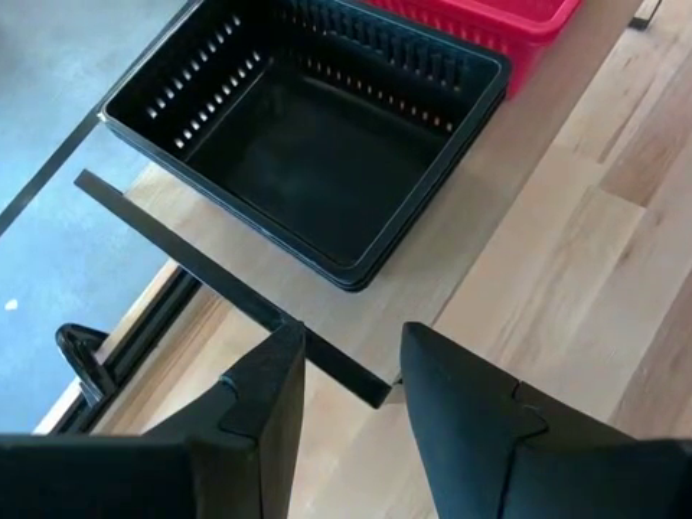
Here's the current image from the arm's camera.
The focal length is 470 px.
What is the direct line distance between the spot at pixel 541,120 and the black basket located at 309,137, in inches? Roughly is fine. 5 in.
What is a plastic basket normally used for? It is normally used for holding and organizing small items.
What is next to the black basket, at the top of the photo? A red plastic basket is next to the black basket.
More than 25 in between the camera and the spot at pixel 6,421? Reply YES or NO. YES.
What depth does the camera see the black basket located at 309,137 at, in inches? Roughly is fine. 10 in.
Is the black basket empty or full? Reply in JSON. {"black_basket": "empty"}
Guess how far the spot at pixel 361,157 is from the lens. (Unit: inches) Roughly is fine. 10 in.
